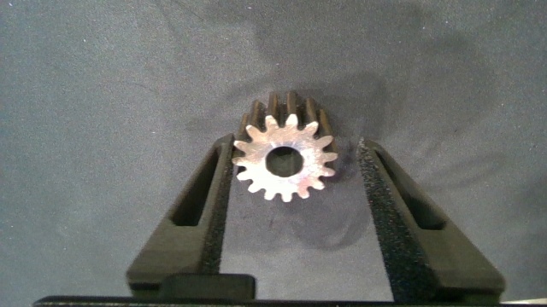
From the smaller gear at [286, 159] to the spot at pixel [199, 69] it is 5.3 centimetres.
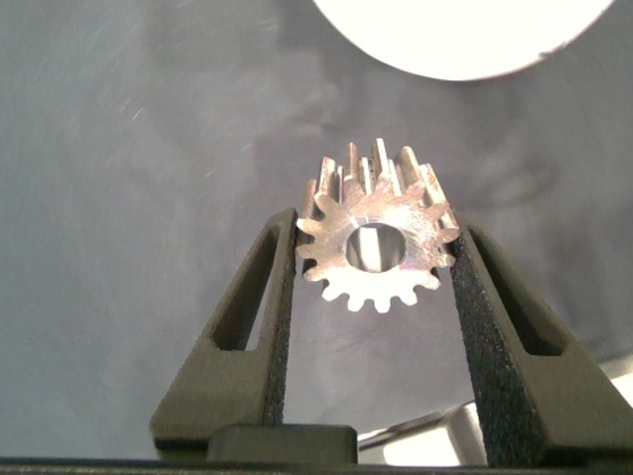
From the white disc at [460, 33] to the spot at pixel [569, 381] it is 15.7 centimetres.
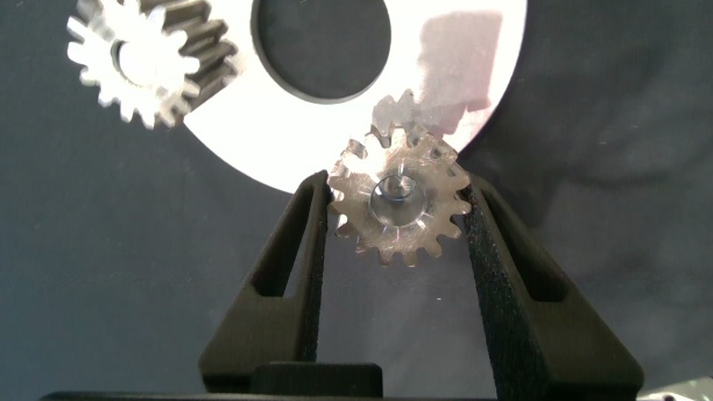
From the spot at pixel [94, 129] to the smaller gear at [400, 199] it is 15.2 centimetres.
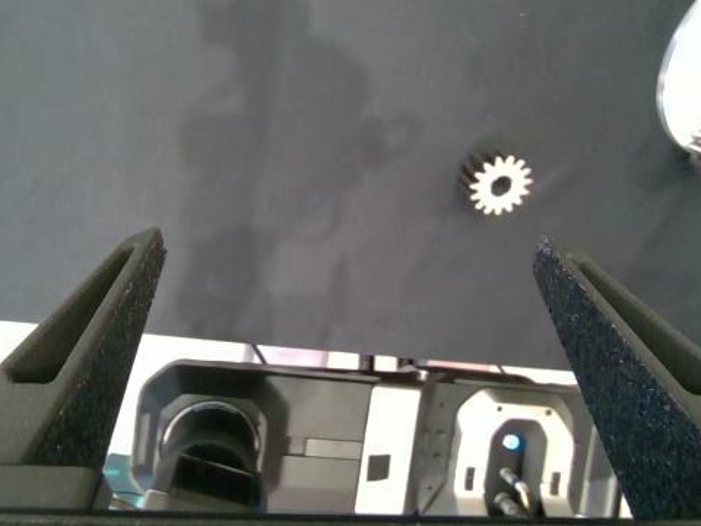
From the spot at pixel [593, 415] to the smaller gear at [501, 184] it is 25.7 centimetres.
